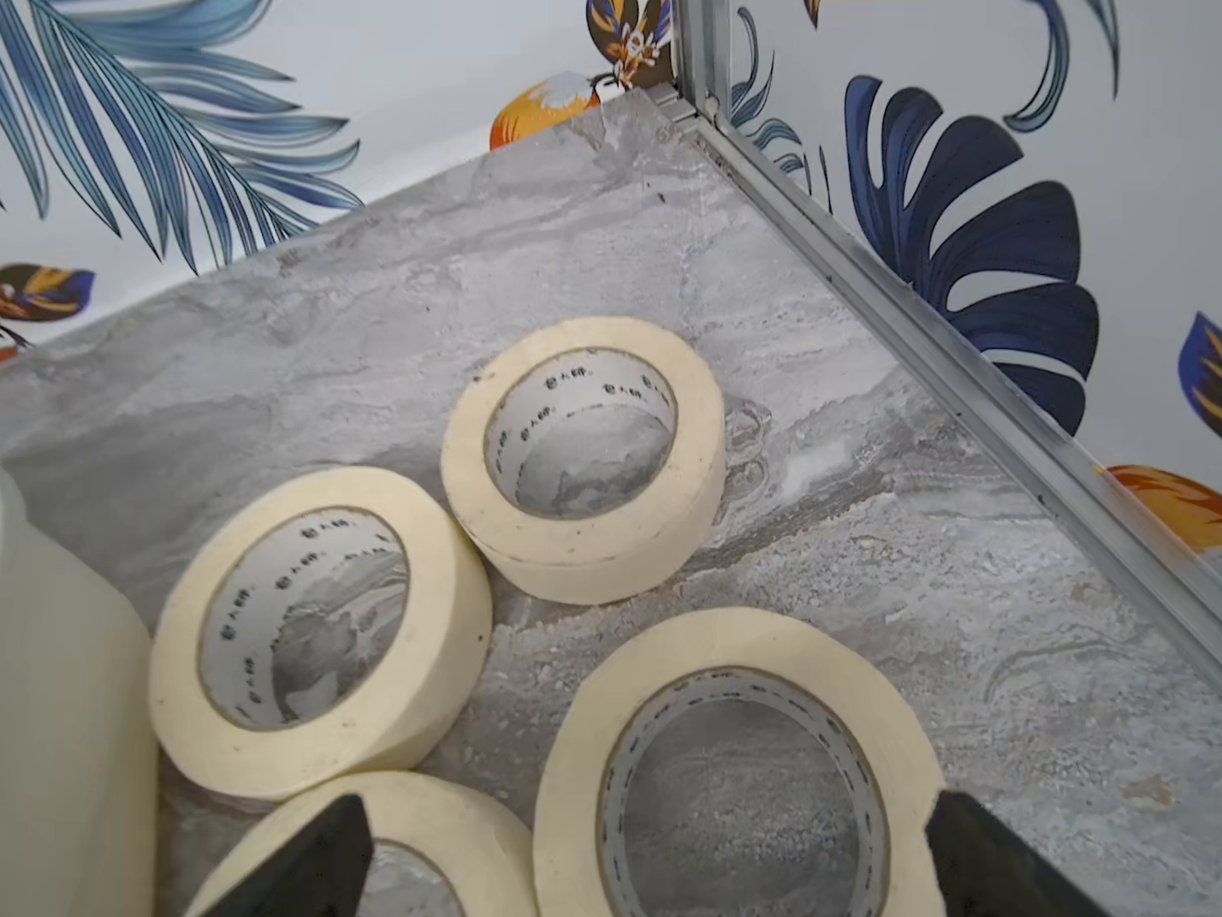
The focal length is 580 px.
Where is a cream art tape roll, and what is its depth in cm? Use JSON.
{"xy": [590, 369], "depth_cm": 26.7}
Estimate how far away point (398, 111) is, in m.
0.407
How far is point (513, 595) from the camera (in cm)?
24.3
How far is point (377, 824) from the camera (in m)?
0.173
